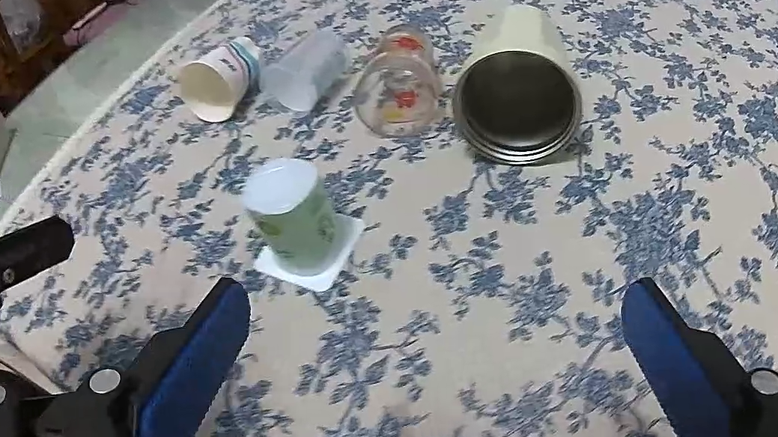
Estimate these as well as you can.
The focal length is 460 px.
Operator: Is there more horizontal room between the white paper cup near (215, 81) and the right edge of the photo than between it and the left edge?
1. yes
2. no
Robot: 1
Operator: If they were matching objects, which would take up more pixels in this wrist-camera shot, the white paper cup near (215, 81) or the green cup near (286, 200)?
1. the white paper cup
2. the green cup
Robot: 2
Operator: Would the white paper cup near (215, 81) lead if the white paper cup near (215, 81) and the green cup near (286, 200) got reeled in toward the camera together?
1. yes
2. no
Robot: 2
